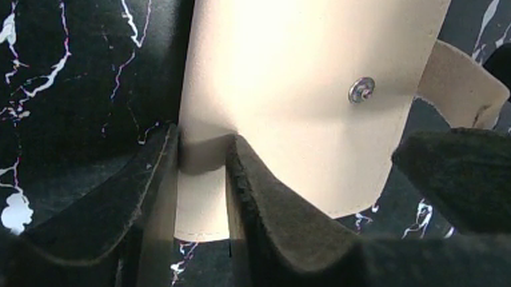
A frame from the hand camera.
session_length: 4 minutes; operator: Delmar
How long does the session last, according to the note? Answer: 4 minutes
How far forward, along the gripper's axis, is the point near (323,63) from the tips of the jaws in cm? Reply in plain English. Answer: 1.3 cm.
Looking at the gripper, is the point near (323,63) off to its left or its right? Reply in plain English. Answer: The point near (323,63)? right.
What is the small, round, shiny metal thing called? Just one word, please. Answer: Snap
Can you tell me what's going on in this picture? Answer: Dark gripper fingers are at the edge of a cream, leather-like item lying on a dark, marbled surface.
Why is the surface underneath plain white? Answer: It's black with pale veins.
